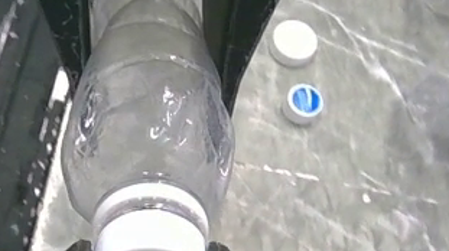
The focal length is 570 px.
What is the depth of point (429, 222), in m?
0.46
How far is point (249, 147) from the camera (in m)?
0.47
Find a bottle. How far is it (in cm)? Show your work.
Position in the image: (147, 143)
Edges: (64, 137), (229, 170)
Span in the image = √((229 − 64)² + (170 − 137)²) = 168 px
Physical span ≈ 5.1 cm
Distance = focal length × physical span / span in the image = 570 × 5.1 / 168 = 17.3 cm
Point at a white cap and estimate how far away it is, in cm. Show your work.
Position in the image: (295, 42)
Edges: (293, 20), (293, 67)
Span in the image = 67 − 20 = 47 px
Physical span ≈ 4.3 cm
Distance = focal length × physical span / span in the image = 570 × 4.3 / 47 = 52.1 cm
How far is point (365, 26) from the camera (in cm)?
51.9
